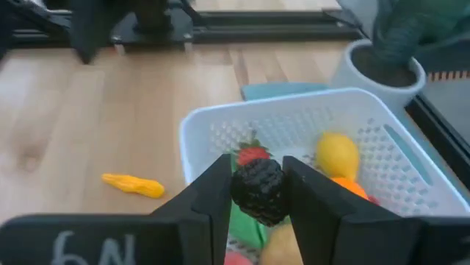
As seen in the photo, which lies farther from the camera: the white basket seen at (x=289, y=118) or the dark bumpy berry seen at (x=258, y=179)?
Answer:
The white basket
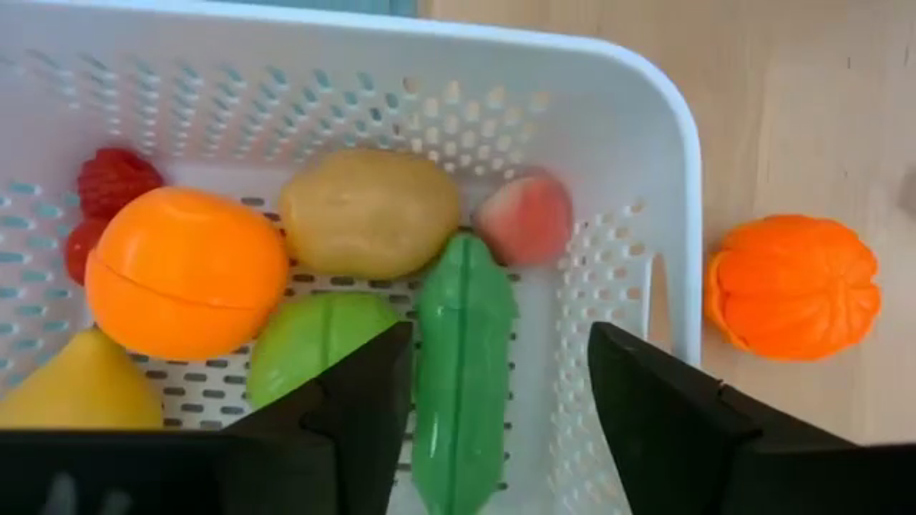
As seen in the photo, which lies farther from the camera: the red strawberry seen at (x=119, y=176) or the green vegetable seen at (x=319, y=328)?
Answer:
The red strawberry
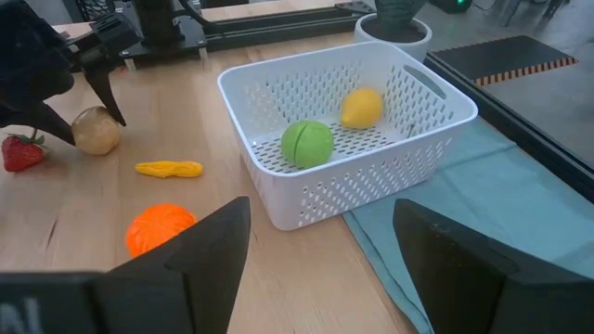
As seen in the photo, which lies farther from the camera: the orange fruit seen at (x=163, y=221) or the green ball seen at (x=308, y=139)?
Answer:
The green ball
